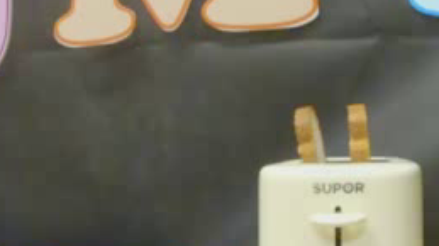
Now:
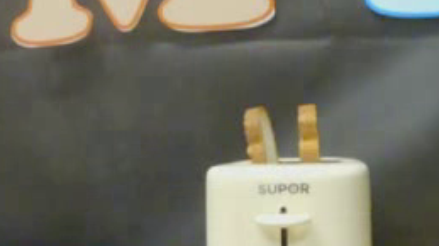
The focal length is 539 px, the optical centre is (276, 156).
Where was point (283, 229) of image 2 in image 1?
[338, 228]
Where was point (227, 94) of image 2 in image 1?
[272, 94]
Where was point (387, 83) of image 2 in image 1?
[432, 83]
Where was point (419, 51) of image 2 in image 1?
out of view
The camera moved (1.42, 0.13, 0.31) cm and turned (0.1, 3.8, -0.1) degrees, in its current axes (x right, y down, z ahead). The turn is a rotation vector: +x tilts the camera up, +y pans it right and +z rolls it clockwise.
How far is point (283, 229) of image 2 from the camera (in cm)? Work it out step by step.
In image 1: (338, 228)
Lens distortion: too large to triangulate
Depth ≈ 41.7 cm
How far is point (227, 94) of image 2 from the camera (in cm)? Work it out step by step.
In image 1: (272, 94)
Lens distortion: too large to triangulate
Depth ≈ 76.8 cm
